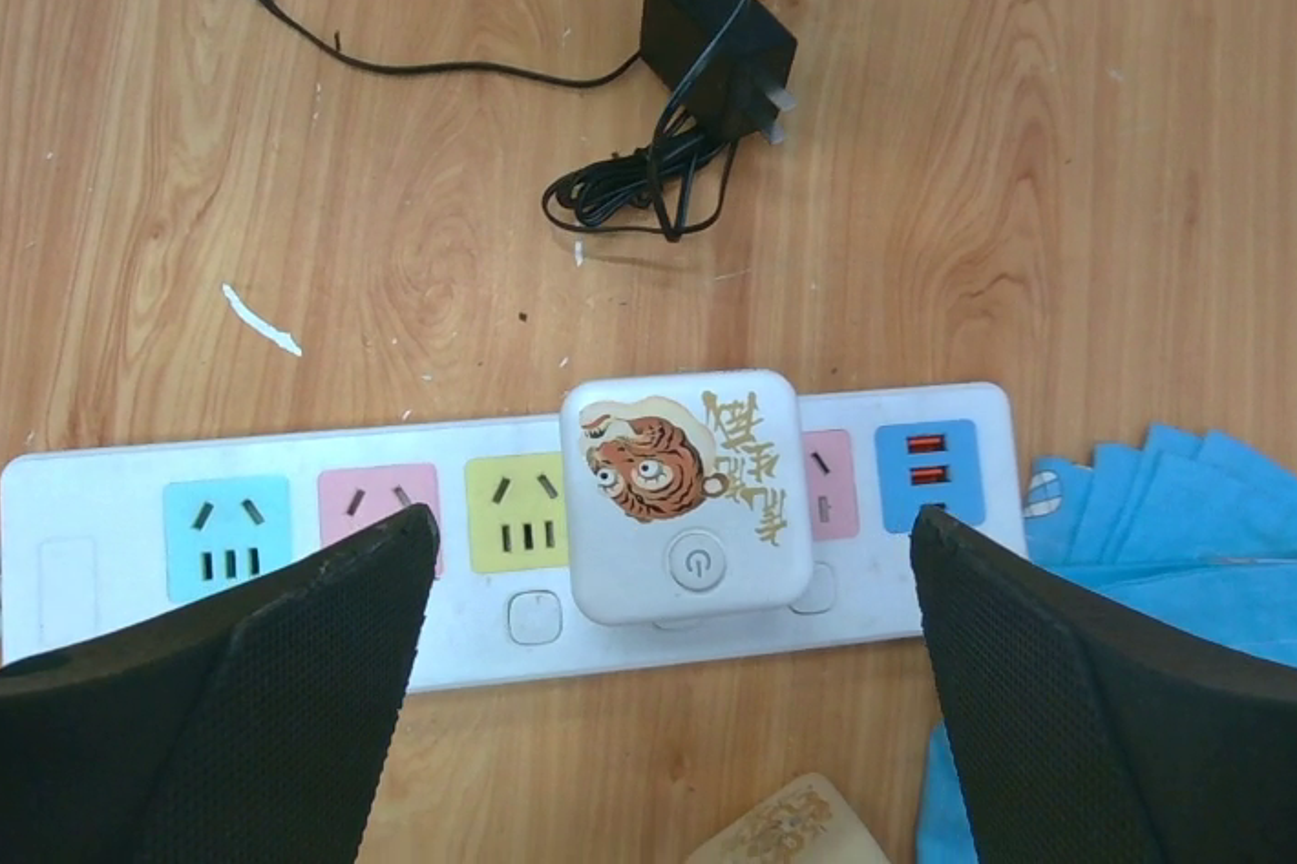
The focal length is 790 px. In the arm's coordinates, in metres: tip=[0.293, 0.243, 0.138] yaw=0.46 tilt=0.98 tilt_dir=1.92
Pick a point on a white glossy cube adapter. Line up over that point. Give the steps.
White glossy cube adapter: at (680, 442)
Where the gripper would land: (655, 521)
Offset right in the image ~ 0.006 m
Offset up in the image ~ 0.018 m
Image right, in the arm's axes = (cos(yaw), sin(yaw)) = (cos(0.46), sin(0.46)) = (0.896, 0.444)
Image up, in the arm's axes = (-sin(yaw), cos(yaw)) = (-0.444, 0.896)
Move = offset right * image right + offset up * image up = 0.006 * (0.896, 0.444) + 0.018 * (-0.444, 0.896) = (-0.003, 0.019) m
Target = tip + move = (0.293, 0.243) + (-0.003, 0.019) = (0.290, 0.262) m
Length of the move = sqrt((-0.003)**2 + 0.019**2) = 0.019 m
Already lined up (within 0.02 m)? 0.019 < 0.02, so yes
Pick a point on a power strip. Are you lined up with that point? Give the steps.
Power strip: at (143, 526)
Where the gripper would land: (655, 521)
Offset right in the image ~ -0.137 m
Offset up in the image ~ -0.002 m
Image right, in the arm's axes = (cos(yaw), sin(yaw)) = (cos(0.46), sin(0.46)) = (0.896, 0.444)
Image up, in the arm's axes = (-sin(yaw), cos(yaw)) = (-0.444, 0.896)
Move = offset right * image right + offset up * image up = -0.137 * (0.896, 0.444) + (-0.002) * (-0.444, 0.896) = (-0.122, -0.063) m
Target = tip + move = (0.293, 0.243) + (-0.122, -0.063) = (0.171, 0.180) m
Length of the move = sqrt((-0.122)**2 + (-0.063)**2) = 0.137 m
Lined up (within 0.02 m)? 0.137 >= 0.02, so no
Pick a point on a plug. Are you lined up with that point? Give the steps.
Plug: at (740, 97)
Where the gripper would land: (655, 521)
Offset right in the image ~ 0.032 m
Offset up in the image ~ 0.132 m
Image right, in the arm's axes = (cos(yaw), sin(yaw)) = (cos(0.46), sin(0.46)) = (0.896, 0.444)
Image up, in the arm's axes = (-sin(yaw), cos(yaw)) = (-0.444, 0.896)
Move = offset right * image right + offset up * image up = 0.032 * (0.896, 0.444) + 0.132 * (-0.444, 0.896) = (-0.030, 0.132) m
Target = tip + move = (0.293, 0.243) + (-0.030, 0.132) = (0.263, 0.375) m
Length of the move = sqrt((-0.030)**2 + 0.132**2) = 0.135 m
Lined up (within 0.02 m)? 0.135 >= 0.02, so no
